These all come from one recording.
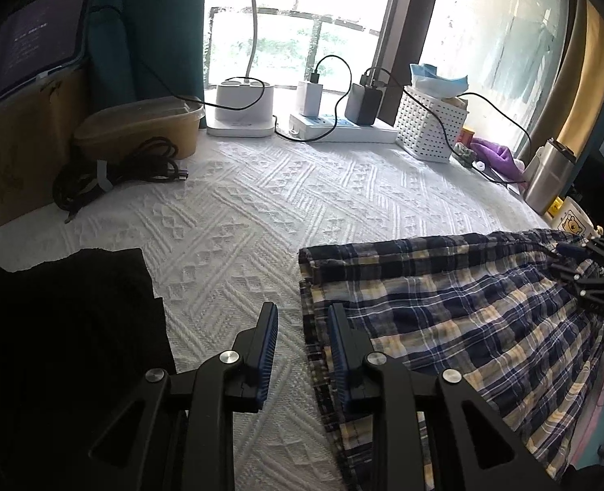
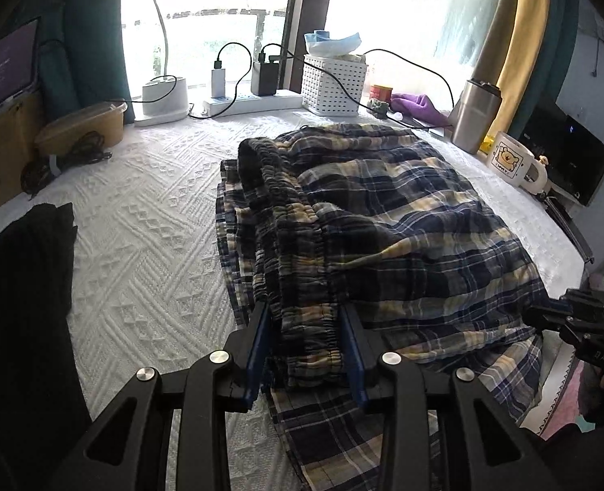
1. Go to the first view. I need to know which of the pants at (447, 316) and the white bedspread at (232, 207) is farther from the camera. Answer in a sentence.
Out of the pants at (447, 316) and the white bedspread at (232, 207), the one further from the camera is the white bedspread.
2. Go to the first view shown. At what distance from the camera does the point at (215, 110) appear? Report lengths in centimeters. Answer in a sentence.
The photo places the point at (215, 110) at a depth of 33.5cm.
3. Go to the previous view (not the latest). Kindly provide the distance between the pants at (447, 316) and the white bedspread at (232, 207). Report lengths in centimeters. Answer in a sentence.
Between the pants at (447, 316) and the white bedspread at (232, 207), the distance is 19.6cm.
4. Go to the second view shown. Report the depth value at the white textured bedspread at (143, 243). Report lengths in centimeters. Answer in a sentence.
From the look of it, the white textured bedspread at (143, 243) is 16.4cm from the camera.
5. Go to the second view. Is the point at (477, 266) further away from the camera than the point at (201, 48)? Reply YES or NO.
NO
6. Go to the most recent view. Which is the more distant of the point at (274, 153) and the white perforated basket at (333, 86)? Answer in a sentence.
Measured from the camera, the farther of the point at (274, 153) and the white perforated basket at (333, 86) is the white perforated basket at (333, 86).
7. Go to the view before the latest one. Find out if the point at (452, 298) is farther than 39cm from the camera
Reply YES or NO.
NO
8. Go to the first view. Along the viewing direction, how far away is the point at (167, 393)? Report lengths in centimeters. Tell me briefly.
The depth of the point at (167, 393) is 6.0cm.
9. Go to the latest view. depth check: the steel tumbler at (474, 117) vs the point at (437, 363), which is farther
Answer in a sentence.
Of the steel tumbler at (474, 117) and the point at (437, 363), the one sitting further away is the steel tumbler at (474, 117).
